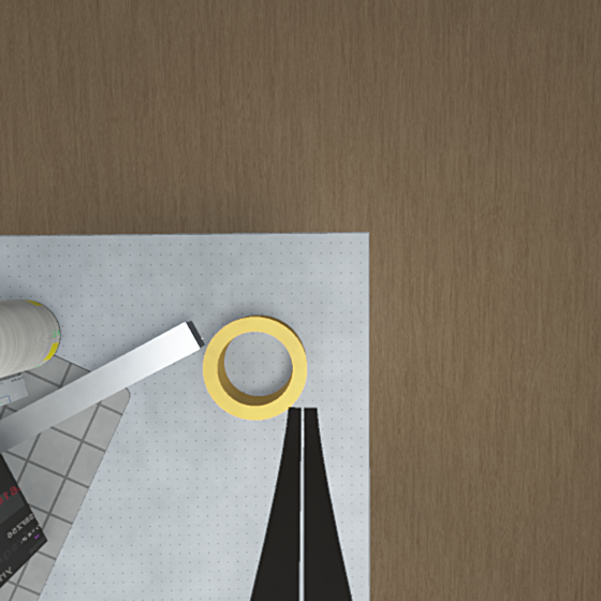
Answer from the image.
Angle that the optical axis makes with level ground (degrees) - 88 degrees
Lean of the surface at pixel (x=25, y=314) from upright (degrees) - 0 degrees
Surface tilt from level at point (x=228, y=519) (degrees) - 0 degrees
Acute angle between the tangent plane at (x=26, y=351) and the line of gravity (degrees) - 1 degree
